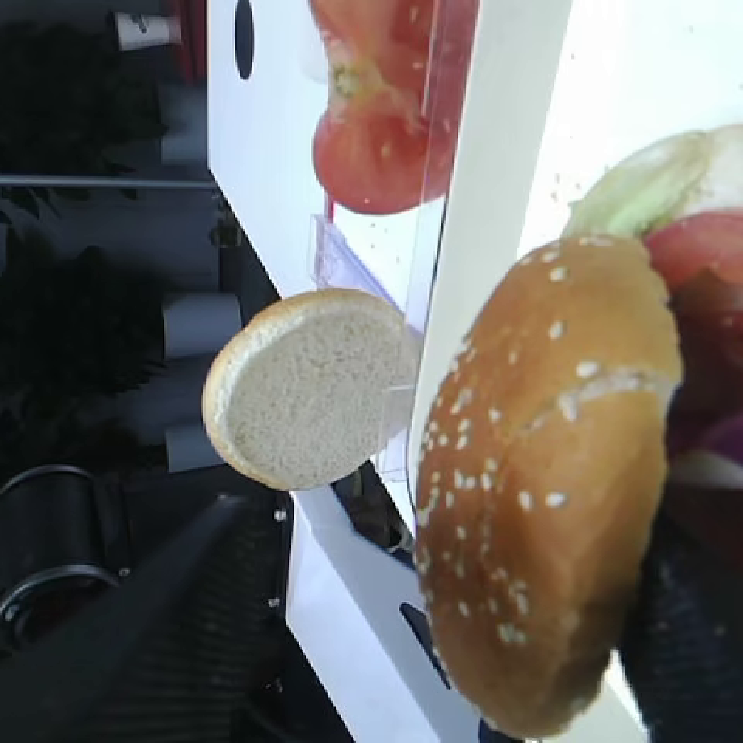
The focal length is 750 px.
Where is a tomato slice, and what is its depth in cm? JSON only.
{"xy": [387, 130], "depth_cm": 24.1}
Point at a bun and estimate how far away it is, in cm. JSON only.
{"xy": [545, 465], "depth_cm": 10.4}
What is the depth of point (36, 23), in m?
2.81
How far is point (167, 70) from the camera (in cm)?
303.4
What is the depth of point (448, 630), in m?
0.13
